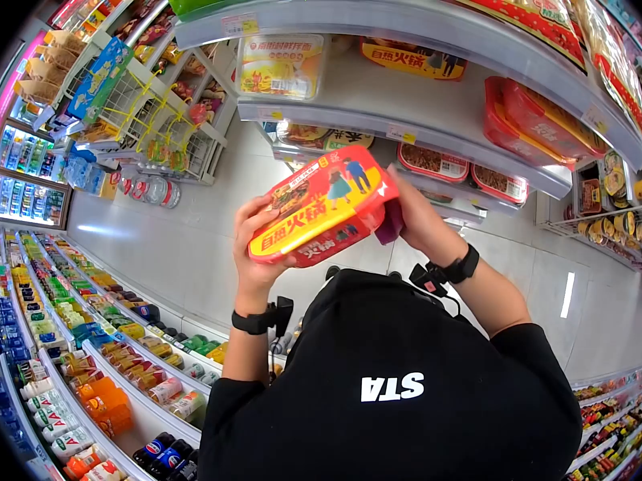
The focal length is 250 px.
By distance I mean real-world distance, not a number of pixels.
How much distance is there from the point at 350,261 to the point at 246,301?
1.09 m

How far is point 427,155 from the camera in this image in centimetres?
47.8

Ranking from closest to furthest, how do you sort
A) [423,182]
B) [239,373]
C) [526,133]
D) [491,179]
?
1. [526,133]
2. [239,373]
3. [491,179]
4. [423,182]

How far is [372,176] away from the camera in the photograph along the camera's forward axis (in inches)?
10.72

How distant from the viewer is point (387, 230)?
35.2 centimetres

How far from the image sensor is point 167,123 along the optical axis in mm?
1002

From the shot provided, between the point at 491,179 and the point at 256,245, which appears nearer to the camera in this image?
the point at 256,245

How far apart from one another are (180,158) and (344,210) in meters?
1.22

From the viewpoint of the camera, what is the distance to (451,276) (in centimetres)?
31.9

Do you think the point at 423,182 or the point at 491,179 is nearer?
the point at 491,179

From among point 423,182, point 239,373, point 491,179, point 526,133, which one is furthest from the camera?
point 423,182

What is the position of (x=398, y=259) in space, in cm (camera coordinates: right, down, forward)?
(44.0, 10.8, 135.7)

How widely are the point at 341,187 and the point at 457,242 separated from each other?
0.18 metres

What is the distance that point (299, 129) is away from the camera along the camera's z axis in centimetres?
52.5

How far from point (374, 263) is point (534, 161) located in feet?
3.67

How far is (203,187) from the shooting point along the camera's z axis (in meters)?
1.58

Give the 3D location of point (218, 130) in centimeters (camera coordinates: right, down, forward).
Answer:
(-71.5, -75.5, 147.1)

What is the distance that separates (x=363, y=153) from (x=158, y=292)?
1.82 metres

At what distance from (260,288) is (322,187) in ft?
0.55

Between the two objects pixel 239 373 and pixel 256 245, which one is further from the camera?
pixel 239 373

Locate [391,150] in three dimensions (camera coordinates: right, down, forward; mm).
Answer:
(173, -225, 565)

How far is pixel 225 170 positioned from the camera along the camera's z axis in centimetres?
161.9

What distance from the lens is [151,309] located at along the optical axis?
53.48 inches
